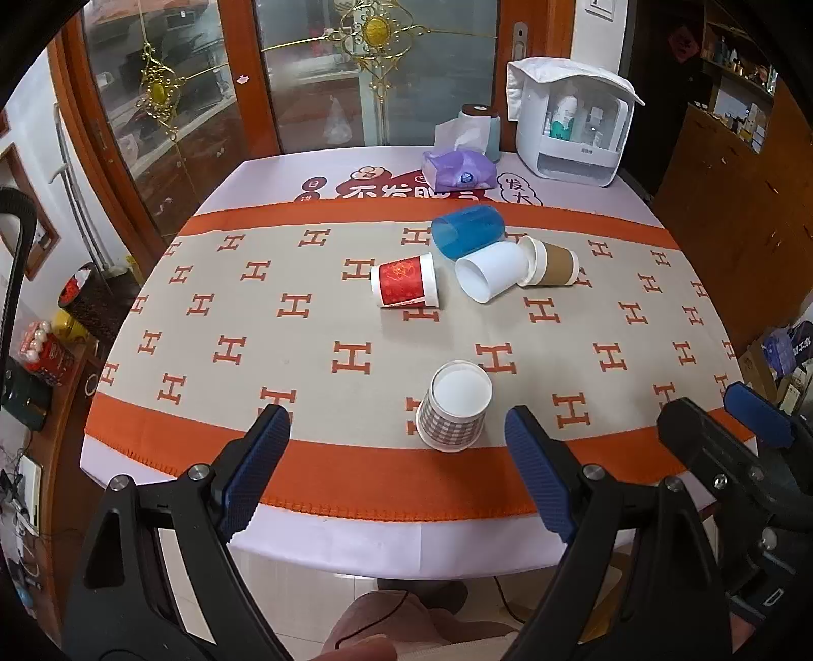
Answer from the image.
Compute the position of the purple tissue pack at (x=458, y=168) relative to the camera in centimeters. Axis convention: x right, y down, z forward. (12.3, -31.1, 58.2)
